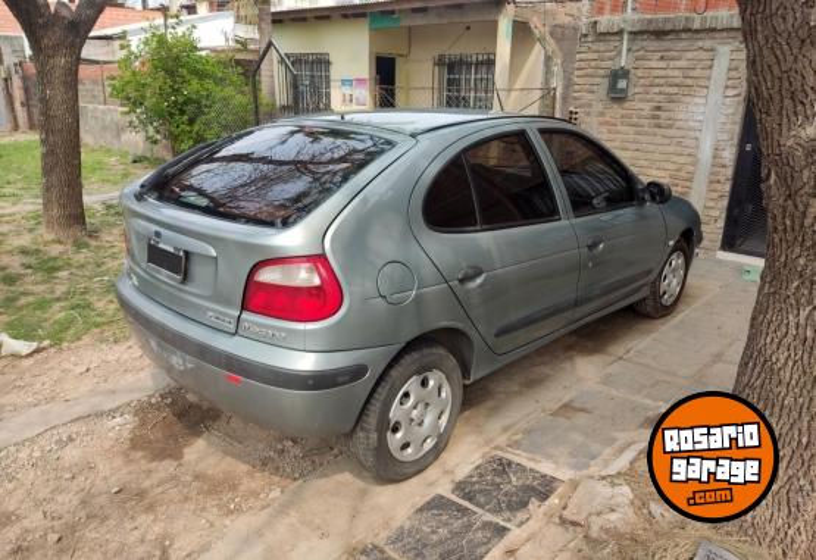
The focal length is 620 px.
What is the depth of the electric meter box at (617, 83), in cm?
686.7
